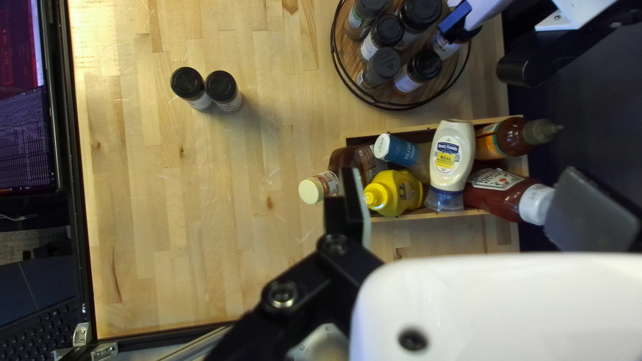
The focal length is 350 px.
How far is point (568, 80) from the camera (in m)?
0.724
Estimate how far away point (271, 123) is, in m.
0.619
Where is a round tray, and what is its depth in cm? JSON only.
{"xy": [384, 98], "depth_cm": 61.4}
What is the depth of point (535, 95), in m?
0.805
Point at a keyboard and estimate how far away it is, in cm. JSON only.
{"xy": [41, 334], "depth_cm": 74.7}
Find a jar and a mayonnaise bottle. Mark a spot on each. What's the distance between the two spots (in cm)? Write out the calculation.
Jar: pixel (422, 68), depth: about 50.7 cm
Mayonnaise bottle: pixel (453, 140), depth: about 50.8 cm
Offset in the image plane: about 11.4 cm
Depth offset = 50.8 - 50.7 = 0.1 cm
Distance = sqrt(offset in the image plane^2 + depth offset^2) = sqrt(11.4^2 + 0.1^2) = 11.4 cm
